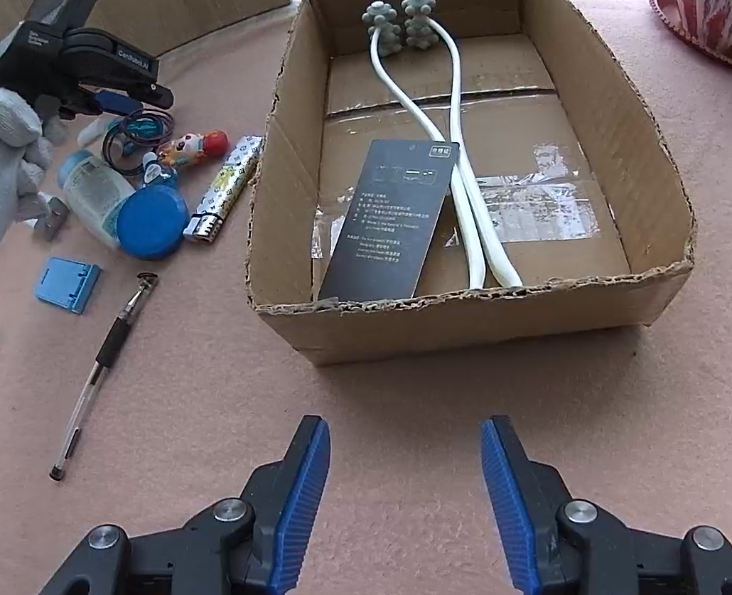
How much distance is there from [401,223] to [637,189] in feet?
0.368

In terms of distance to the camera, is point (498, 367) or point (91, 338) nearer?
point (498, 367)

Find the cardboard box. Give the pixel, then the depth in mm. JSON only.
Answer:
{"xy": [665, 177], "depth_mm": 142}

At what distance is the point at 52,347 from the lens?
0.258 m

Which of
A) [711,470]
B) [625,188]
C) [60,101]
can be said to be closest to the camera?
[711,470]

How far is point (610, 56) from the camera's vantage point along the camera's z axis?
17.0 centimetres

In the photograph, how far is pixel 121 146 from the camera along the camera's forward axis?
313 millimetres

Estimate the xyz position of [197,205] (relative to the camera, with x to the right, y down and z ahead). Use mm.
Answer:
(-113, -61, 274)

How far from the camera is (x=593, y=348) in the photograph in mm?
176

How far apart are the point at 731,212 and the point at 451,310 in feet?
0.644

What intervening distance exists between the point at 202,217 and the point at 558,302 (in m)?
0.209

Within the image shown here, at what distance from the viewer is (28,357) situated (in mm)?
262

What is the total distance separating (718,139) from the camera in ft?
0.679

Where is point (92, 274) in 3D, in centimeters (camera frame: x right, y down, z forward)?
(-19.4, -1.8, 26.7)

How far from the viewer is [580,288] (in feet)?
0.409

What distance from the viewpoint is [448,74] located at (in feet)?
0.878

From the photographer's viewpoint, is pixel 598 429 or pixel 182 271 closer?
pixel 598 429

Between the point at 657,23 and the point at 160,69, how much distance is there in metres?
0.499
